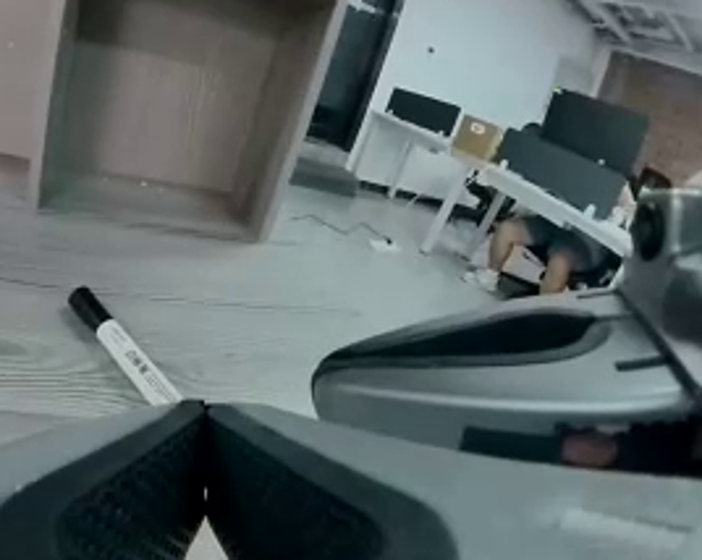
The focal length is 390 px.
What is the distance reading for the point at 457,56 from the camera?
361.8 centimetres

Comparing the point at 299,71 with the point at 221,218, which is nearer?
the point at 299,71

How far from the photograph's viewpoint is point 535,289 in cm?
273.6

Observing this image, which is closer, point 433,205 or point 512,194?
point 512,194

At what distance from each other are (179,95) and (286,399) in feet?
1.225

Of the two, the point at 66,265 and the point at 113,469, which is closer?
the point at 113,469

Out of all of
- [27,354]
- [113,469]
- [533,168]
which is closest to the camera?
[113,469]

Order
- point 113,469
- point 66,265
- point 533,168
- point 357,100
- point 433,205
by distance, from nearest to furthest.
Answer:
point 113,469 < point 66,265 < point 533,168 < point 357,100 < point 433,205

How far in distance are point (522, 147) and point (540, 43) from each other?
2.713 meters

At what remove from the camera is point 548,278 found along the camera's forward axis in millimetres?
2381

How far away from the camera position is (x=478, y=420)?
0.101 metres

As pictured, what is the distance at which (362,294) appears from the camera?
6.624 ft

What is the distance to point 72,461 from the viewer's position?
64 millimetres

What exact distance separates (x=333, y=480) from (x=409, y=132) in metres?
3.324

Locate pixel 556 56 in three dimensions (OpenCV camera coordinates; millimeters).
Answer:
(2537, -2416, 4236)

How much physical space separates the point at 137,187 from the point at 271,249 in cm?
18.5

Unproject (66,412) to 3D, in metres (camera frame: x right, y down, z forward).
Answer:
(-0.142, 0.077, 0.170)

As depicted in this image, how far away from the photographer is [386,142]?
11.877ft

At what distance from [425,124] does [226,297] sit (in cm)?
301.1

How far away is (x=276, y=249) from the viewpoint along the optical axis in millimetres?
441

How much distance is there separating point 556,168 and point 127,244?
2.367 metres

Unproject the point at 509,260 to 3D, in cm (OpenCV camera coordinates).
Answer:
(104.0, -11.0, 270.5)

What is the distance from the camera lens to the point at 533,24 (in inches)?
152.18
